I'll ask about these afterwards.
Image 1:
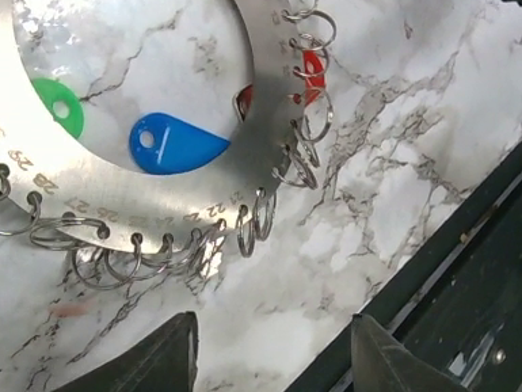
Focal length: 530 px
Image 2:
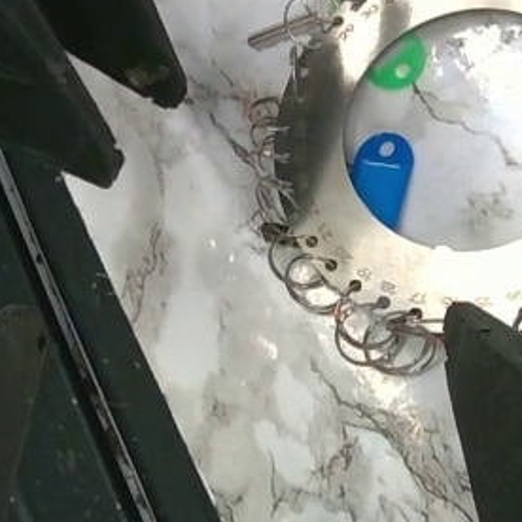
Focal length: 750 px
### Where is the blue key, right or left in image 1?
left

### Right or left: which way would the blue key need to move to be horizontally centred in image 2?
left

